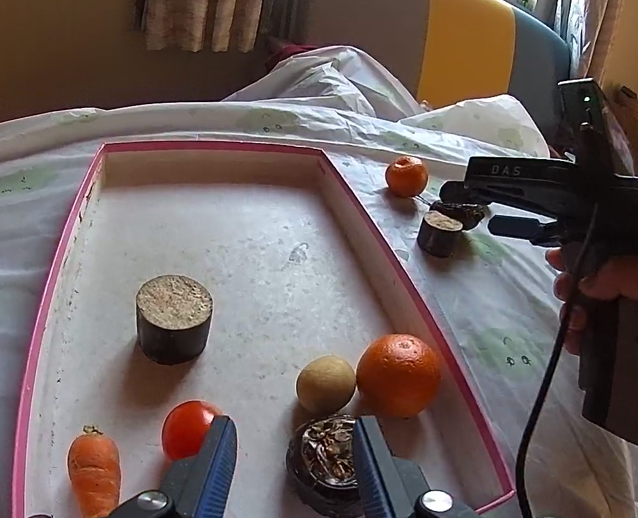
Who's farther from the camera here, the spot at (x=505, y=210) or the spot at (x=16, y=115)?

The spot at (x=16, y=115).

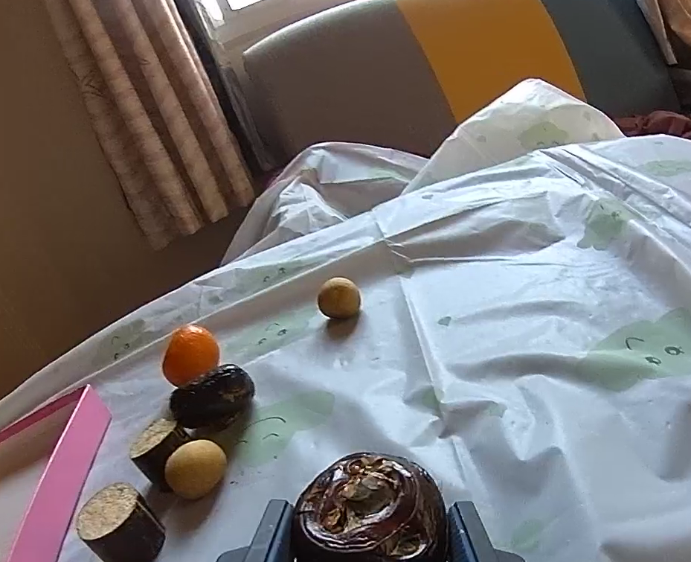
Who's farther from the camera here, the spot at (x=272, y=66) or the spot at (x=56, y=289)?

The spot at (x=56, y=289).

